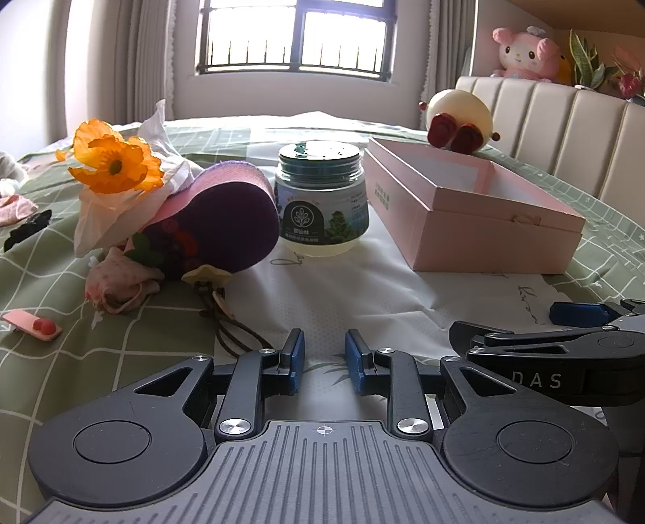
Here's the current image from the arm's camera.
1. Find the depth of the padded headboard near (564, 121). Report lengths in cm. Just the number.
57.9
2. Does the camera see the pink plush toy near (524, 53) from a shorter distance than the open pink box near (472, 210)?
no
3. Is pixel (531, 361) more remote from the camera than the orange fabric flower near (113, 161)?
no
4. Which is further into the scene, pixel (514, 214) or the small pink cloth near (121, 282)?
pixel (514, 214)
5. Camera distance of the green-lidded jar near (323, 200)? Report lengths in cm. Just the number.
21.7
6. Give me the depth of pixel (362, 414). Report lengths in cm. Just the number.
11.8
